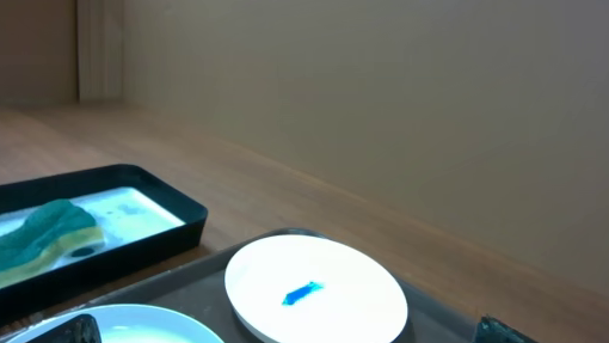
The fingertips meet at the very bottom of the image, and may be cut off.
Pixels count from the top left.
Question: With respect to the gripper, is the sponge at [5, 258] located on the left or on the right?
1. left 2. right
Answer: 1. left

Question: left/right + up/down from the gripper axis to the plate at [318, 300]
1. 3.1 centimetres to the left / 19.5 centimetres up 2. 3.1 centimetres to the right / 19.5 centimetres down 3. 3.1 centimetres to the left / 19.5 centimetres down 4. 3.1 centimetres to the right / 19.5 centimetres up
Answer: 2. 3.1 centimetres to the right / 19.5 centimetres down

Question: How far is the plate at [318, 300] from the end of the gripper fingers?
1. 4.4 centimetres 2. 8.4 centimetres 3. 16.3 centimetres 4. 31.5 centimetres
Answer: 4. 31.5 centimetres

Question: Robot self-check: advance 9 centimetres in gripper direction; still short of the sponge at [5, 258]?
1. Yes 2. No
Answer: 1. Yes

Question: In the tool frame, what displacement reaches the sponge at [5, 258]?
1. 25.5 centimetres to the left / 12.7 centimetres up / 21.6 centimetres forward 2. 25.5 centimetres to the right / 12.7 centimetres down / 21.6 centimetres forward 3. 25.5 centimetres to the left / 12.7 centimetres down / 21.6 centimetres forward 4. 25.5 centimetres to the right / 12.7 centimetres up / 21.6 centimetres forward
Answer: 3. 25.5 centimetres to the left / 12.7 centimetres down / 21.6 centimetres forward

